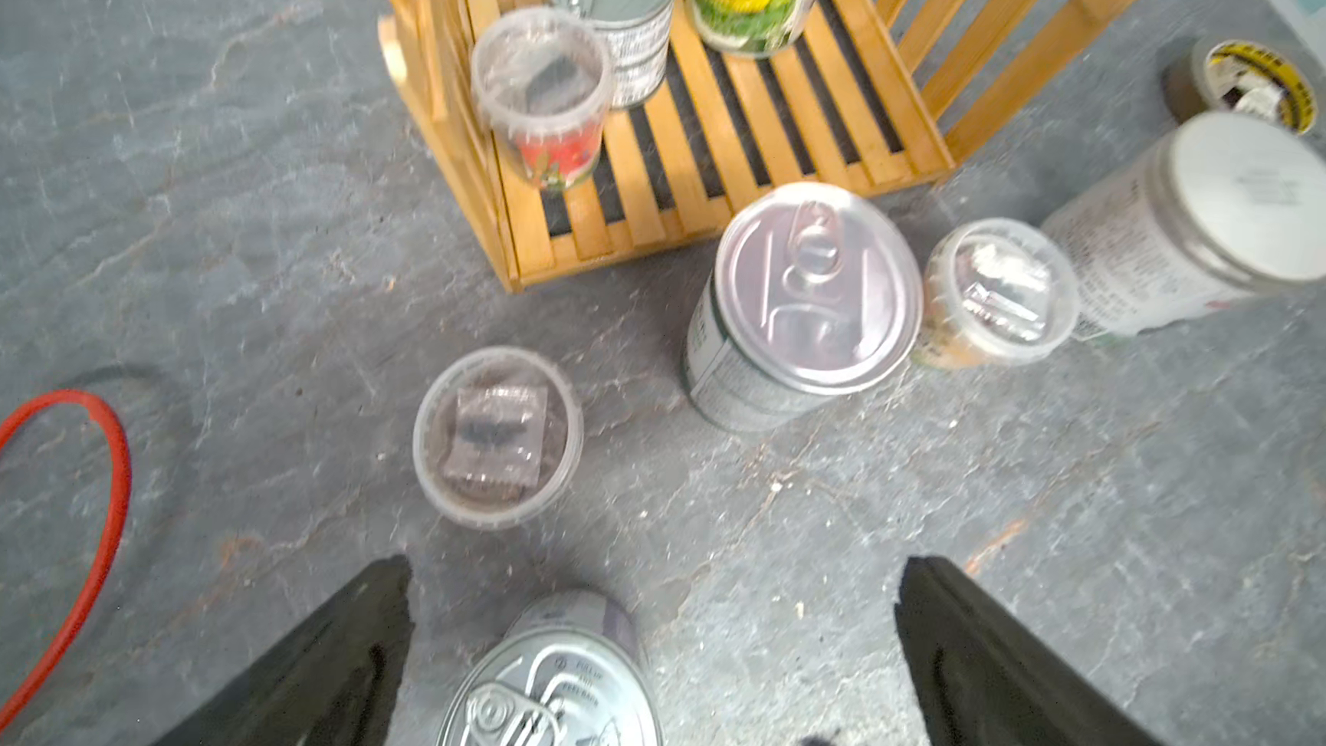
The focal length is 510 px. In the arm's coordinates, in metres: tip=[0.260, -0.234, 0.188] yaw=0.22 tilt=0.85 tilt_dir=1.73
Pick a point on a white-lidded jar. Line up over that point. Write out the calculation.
White-lidded jar: at (1221, 224)
Spot straight below the gripper: (625, 544)
Offset right in the picture ≈ 0.262 m
Offset up in the picture ≈ 0.126 m
Picture right, in the arm's axes = (cos(yaw), sin(yaw)) = (cos(0.22), sin(0.22)) = (0.976, 0.218)
Picture up, in the arm's axes = (-sin(yaw), cos(yaw)) = (-0.218, 0.976)
Move = offset right · picture right + offset up · picture up = 0.262 · (0.976, 0.218) + 0.126 · (-0.218, 0.976) = (0.228, 0.180) m
New position = tip + move = (0.260, -0.234) + (0.228, 0.180) = (0.488, -0.054) m
Length of the move = √(0.228² + 0.180²) = 0.290 m
Lined up already (within 0.02 m)? 0.290 ≥ 0.02, so no
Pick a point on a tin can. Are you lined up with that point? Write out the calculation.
Tin can: at (807, 317)
Spot straight below the gripper: (625, 544)
Offset right in the picture ≈ 0.061 m
Offset up in the picture ≈ 0.074 m
Picture right, in the arm's axes = (cos(yaw), sin(yaw)) = (cos(0.22), sin(0.22)) = (0.976, 0.218)
Picture up, in the arm's axes = (-sin(yaw), cos(yaw)) = (-0.218, 0.976)
Move = offset right · picture right + offset up · picture up = 0.061 · (0.976, 0.218) + 0.074 · (-0.218, 0.976) = (0.043, 0.086) m
New position = tip + move = (0.260, -0.234) + (0.043, 0.086) = (0.303, -0.148) m
Length of the move = √(0.043² + 0.086²) = 0.096 m
Lined up (within 0.02 m)? 0.096 ≥ 0.02, so no
